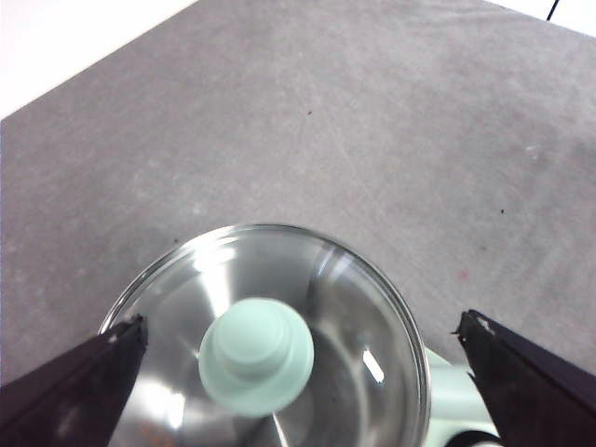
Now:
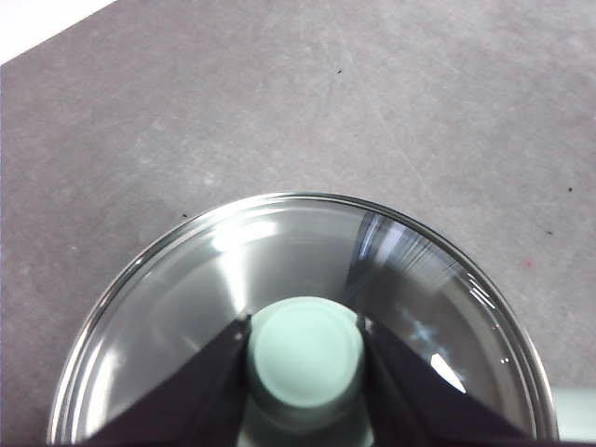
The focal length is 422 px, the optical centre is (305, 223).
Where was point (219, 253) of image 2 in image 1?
[200, 272]
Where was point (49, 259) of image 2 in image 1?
[61, 281]
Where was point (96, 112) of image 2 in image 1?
[98, 152]
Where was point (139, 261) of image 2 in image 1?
[143, 275]
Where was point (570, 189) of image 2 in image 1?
[502, 211]
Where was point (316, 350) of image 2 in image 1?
[256, 330]
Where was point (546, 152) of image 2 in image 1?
[483, 179]
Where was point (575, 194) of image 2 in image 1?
[506, 214]
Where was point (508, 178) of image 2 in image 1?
[450, 202]
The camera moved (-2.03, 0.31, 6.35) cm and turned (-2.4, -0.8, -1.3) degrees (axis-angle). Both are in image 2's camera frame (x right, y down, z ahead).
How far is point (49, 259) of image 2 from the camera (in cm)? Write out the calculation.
In image 1: (61, 281)
Lens distortion: small
Without the rotation = (61, 281) rotated by (2.4, 0.8, 1.3) degrees = (69, 257)
Disparity in x = 69 - 49 = 20 px
Pixels from centre = 69 - 305 = -236 px
Depth = (focal length · move right - pixels from centre · move ahead) / disparity = (422 · (-2.03) - (-236) · 6.35) / 20 = (-856.66 - (-1498.6)) / 20 = 641.94 / 20 = 32.1 cm
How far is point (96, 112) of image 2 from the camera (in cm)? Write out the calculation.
In image 1: (98, 152)
Lens distortion: small
Without the rotation = (98, 152) rotated by (2.4, 0.8, 1.3) degrees = (105, 130)
Disparity in y = 130 - 112 = 18 px
Pixels from centre = 130 - 223 = -93 px
Depth = (focal length · move down - pixels from centre · move ahead) / disparity = (422 · 0.31 - (-93) · 6.35) / 18 = (130.82 - (-590.55)) / 18 = 721.37 / 18 = 40.1 cm
